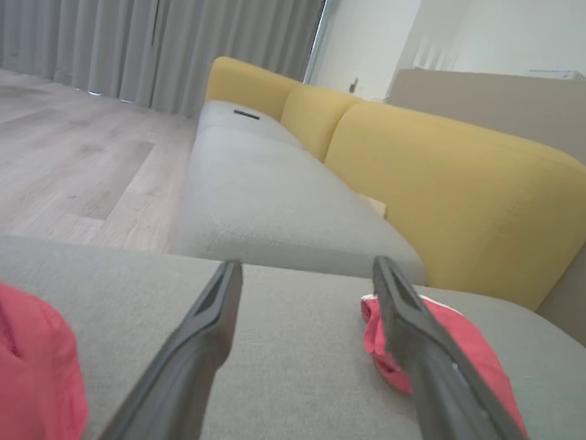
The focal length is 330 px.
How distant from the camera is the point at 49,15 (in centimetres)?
297.9

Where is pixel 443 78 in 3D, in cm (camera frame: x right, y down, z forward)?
(66.6, -62.7, 146.7)

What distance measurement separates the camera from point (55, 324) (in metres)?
0.203

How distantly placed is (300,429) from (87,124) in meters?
2.505

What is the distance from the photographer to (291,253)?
2.176 ft

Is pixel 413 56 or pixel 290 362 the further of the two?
pixel 413 56

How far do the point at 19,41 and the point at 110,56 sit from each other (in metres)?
0.756

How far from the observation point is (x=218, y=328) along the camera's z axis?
0.260ft

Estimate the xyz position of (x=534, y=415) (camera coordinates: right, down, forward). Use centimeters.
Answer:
(25.7, 20.8, 32.3)

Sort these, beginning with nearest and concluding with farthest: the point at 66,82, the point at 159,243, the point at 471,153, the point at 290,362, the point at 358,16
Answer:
the point at 290,362, the point at 471,153, the point at 159,243, the point at 358,16, the point at 66,82

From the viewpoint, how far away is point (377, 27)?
2198mm

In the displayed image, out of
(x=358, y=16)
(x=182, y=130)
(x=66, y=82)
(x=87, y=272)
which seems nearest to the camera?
(x=87, y=272)

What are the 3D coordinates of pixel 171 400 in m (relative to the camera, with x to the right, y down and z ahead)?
(-0.022, 0.033, 0.060)

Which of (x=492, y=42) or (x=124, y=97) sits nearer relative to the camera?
(x=492, y=42)

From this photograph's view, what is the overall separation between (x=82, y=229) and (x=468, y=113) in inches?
57.16

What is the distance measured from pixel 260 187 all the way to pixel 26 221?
0.770 metres

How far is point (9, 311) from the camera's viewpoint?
18.5 centimetres

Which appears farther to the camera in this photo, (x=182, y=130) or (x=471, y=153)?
(x=182, y=130)

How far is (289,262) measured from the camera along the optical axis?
0.662 metres

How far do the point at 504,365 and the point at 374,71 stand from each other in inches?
80.90

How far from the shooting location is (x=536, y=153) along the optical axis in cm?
70.7

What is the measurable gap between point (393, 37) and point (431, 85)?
2.009ft

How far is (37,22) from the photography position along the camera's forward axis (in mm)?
2979
